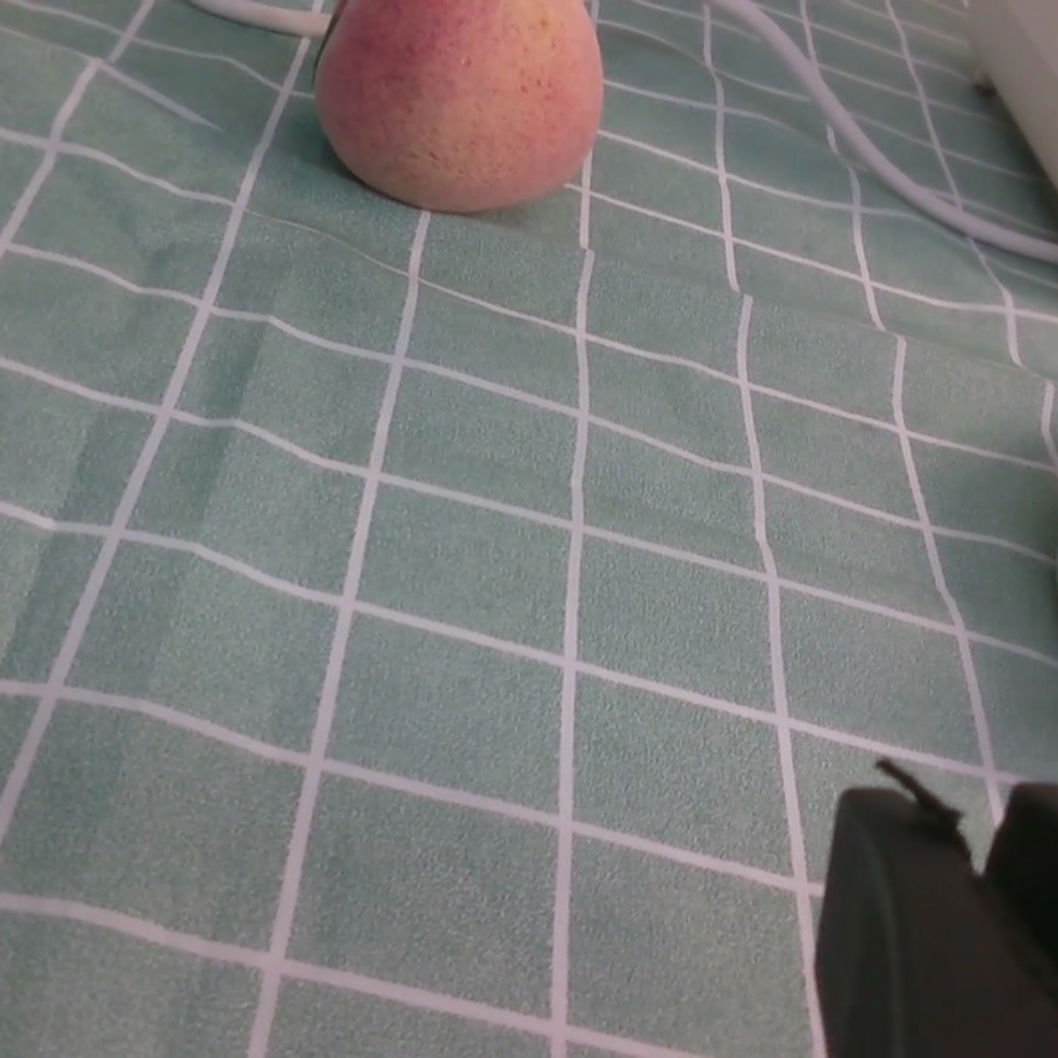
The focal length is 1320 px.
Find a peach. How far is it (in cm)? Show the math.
Position in the image: (459, 96)
Edge pixels: (318, 107), (601, 107)
Apparent size = 601 - 318 = 283 px
Physical size ~ 7.5 cm
Distance from the camera = focal length * physical size / apparent size = 1320 * 7.5 / 283 = 35.0 cm
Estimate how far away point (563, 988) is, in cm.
21.8
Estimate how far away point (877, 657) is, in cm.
30.4
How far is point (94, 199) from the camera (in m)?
0.320
